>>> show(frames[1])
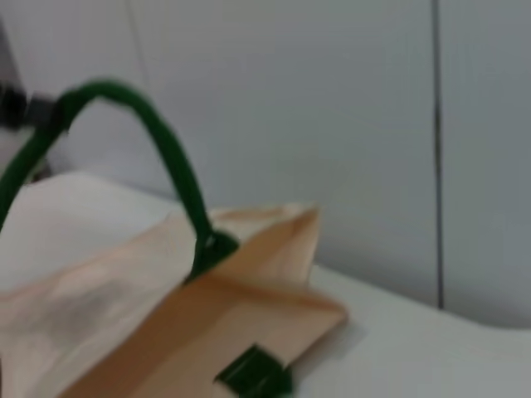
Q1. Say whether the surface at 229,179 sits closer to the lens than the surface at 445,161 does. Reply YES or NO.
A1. NO

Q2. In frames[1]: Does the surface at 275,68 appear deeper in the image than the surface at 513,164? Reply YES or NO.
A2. YES

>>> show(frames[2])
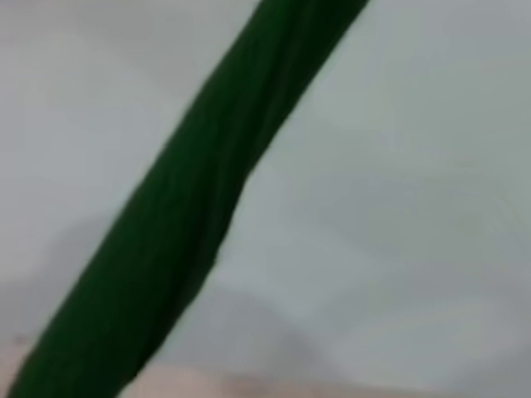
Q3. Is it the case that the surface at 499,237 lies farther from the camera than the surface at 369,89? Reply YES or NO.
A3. NO

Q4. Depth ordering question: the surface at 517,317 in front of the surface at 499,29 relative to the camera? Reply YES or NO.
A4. YES

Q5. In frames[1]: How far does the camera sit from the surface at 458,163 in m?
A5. 0.394

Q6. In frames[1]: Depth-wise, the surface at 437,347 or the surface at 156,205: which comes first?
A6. surface at 437,347

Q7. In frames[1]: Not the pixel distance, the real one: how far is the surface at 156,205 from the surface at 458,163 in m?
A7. 0.488

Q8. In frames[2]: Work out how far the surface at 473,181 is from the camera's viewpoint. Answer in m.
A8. 0.572

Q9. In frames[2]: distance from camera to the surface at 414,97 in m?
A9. 0.646

